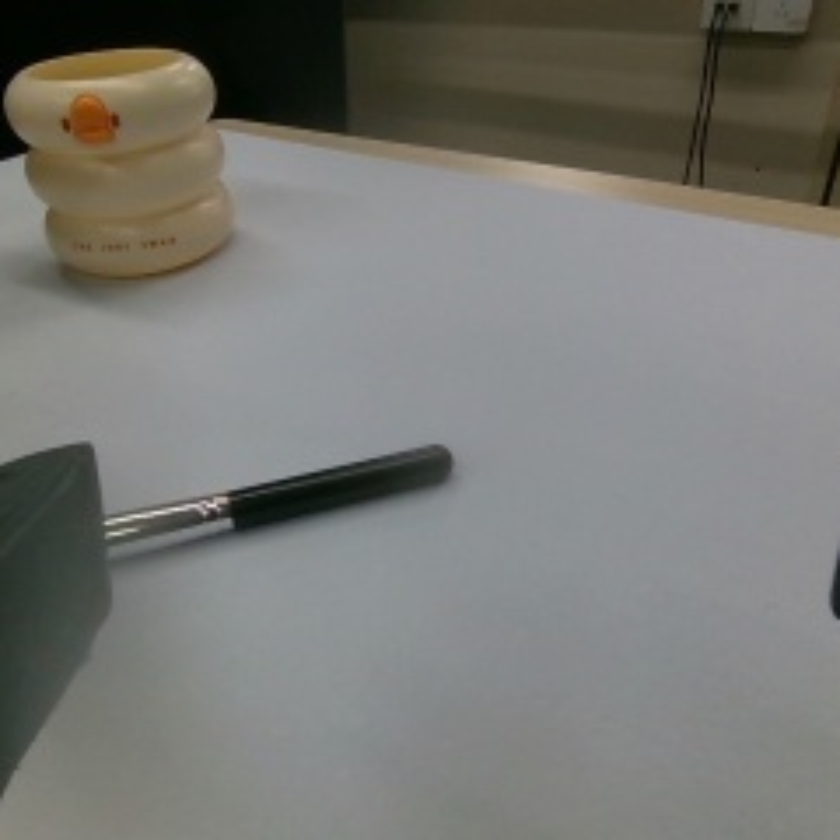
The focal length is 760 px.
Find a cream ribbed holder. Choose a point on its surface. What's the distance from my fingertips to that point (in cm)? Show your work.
Where the fingertips would meet: at (461, 477), depth ≈ 11.2 cm
Cream ribbed holder: at (110, 106), depth ≈ 34.4 cm
Forward = object depth - fingertip depth = 34.4 - 11.2 = 23.2 cm
Right of the fingertips ≈ -14.1 cm
Down from the fingertips ≈ -15.2 cm
Straight-line distance = sqrt(forward^2 + right^2 + down^2) = sqrt(23.2^2 + (-14.1)^2 + (-15.2)^2) = 31.1 cm
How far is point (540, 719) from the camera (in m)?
0.179
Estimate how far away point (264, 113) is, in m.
1.281
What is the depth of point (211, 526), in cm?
23.5
